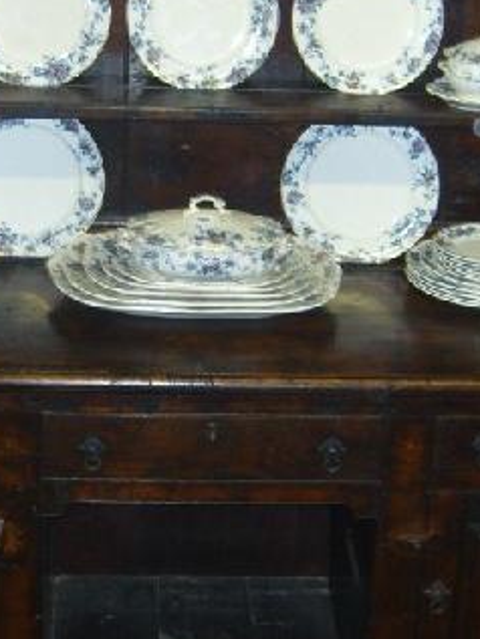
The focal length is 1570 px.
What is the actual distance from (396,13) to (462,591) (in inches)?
38.9

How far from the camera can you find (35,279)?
8.89ft

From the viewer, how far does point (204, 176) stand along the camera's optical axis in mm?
2839

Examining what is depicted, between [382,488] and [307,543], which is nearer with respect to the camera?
[382,488]

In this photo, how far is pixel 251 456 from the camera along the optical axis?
8.08 ft

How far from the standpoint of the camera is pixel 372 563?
257 centimetres

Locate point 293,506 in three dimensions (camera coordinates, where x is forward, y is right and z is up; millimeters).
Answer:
(3118, 106, -370)

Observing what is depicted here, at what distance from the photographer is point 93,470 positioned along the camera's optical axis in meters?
2.46

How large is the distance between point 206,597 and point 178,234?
860 millimetres

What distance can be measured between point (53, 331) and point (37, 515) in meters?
0.29

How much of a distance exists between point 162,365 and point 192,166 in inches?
21.4

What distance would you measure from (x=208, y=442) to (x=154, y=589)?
0.76 metres

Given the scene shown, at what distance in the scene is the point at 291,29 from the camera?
2.74 metres

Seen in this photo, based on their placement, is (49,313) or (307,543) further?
(307,543)

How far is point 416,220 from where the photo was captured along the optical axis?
283 centimetres

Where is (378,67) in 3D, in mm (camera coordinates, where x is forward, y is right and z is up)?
(2715, 241, 440)

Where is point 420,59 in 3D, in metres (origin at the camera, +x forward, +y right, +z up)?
(2.72, 0.32, 0.45)

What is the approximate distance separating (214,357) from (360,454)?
0.27m

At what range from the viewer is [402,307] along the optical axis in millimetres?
2653

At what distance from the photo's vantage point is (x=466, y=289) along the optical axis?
262 centimetres
